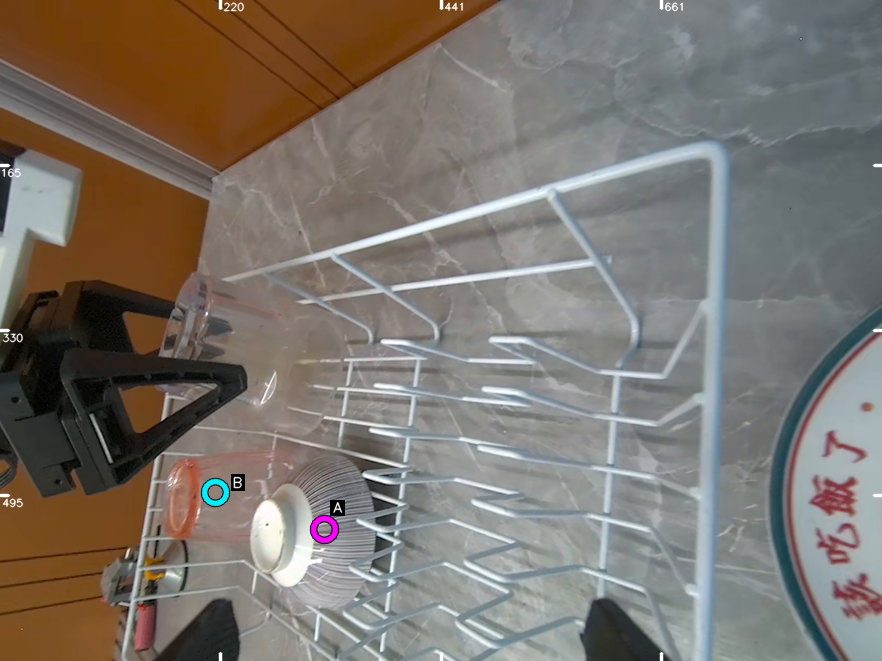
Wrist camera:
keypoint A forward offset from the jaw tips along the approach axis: 17.0 centimeters.
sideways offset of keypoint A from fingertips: 6.4 centimeters left.
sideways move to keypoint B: 16.5 centimeters left.
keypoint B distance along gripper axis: 22.2 centimeters.
